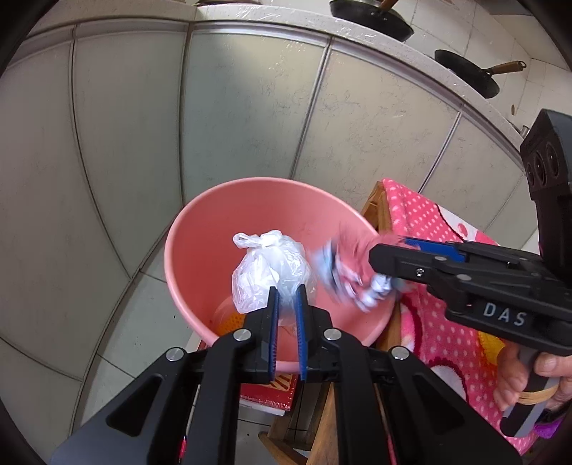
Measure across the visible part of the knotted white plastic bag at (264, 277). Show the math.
Real span ~ 5.3 cm
Opposite edges: (232, 277), (314, 277)
Span in the image = 314 - 232 = 82 px
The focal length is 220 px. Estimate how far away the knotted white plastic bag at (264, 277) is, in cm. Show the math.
Depth = focal length * real span / span in the image = 220 * 5.3 / 82 = 14.2 cm
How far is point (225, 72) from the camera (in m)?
0.437
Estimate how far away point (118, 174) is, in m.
0.372
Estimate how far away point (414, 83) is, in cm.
37.7
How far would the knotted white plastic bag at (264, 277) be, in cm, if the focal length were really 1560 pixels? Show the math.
Depth = focal length * real span / span in the image = 1560 * 5.3 / 82 = 100.8 cm
